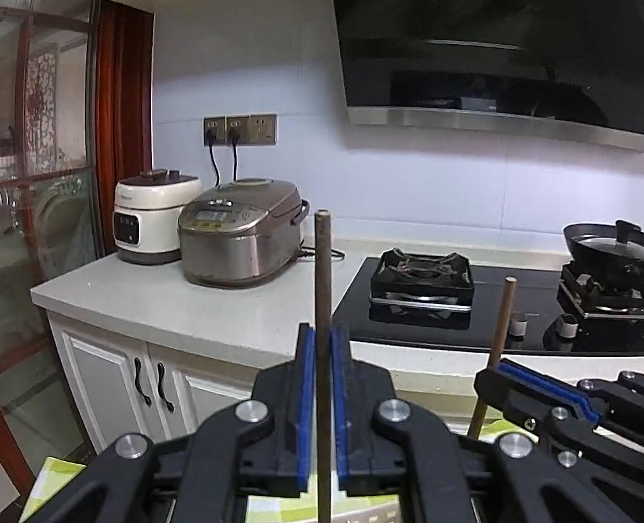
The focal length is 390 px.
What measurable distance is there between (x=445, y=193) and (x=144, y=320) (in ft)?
2.738

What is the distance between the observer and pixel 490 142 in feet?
3.179

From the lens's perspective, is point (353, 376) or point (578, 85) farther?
point (578, 85)

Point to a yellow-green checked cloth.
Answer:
(60,475)

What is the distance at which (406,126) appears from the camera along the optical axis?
1020 mm

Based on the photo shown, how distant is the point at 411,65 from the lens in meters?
0.813

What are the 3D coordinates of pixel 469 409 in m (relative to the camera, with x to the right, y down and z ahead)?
(0.241, 0.247, 0.578)

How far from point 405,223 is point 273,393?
1.054 metres

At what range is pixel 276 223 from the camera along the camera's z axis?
895 millimetres

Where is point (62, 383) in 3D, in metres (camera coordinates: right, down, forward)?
(-0.907, 0.441, 1.102)

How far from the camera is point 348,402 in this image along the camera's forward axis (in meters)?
0.087

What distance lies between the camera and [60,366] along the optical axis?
1.093 m

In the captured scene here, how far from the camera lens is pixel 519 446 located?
6.5cm

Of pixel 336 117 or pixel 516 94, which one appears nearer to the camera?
pixel 516 94

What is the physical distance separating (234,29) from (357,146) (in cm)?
55.5

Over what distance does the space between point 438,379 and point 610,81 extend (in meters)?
0.806

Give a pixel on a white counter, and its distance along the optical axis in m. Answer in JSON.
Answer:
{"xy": [199, 310], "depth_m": 0.765}

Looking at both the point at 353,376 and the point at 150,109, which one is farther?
the point at 150,109

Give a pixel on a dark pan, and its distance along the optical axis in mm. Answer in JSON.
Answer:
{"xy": [621, 253], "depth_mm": 617}

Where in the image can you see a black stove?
(521,307)

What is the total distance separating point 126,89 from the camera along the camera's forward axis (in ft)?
3.810
